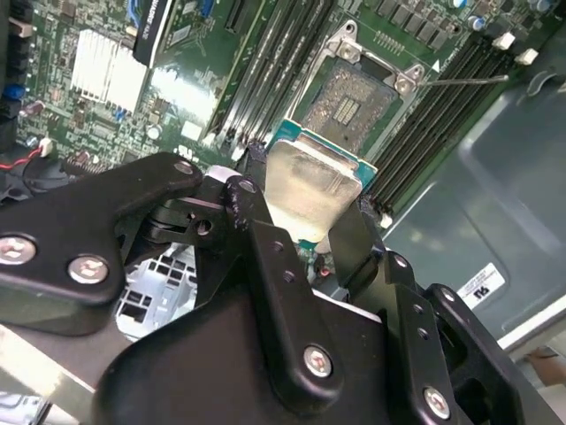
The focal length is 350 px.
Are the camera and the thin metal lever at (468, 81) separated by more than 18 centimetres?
Yep

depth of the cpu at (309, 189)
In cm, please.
15 centimetres.

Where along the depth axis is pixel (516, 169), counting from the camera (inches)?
I'd say 9 inches.

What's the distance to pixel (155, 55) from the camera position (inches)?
It's 7 inches away.

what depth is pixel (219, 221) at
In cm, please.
11 centimetres, roughly.

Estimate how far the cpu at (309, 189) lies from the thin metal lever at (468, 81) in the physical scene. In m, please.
Roughly 0.17 metres.

